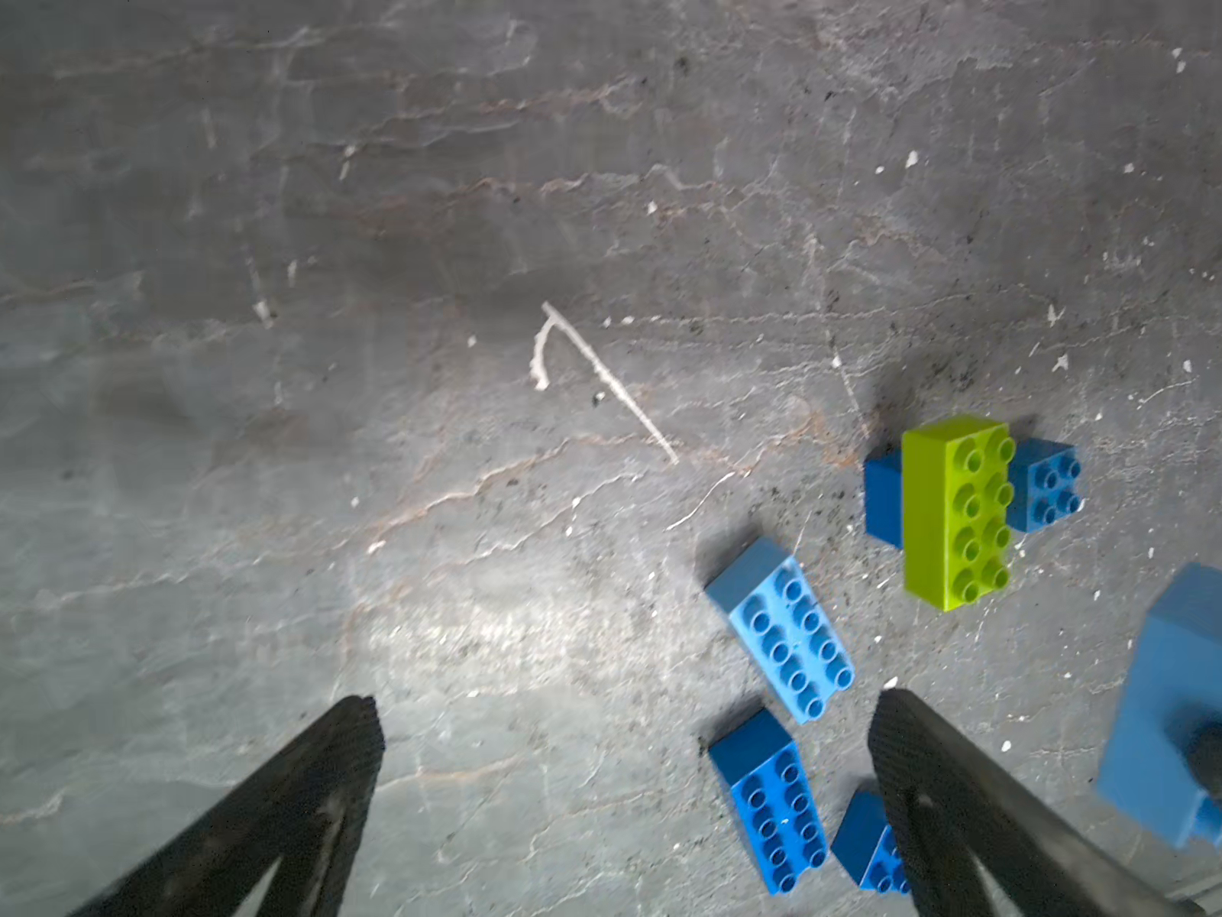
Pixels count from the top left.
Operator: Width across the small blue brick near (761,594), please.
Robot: 3.1cm.
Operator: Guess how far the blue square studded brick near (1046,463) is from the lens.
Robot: 23.3cm.
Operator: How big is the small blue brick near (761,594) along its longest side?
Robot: 6.6cm.
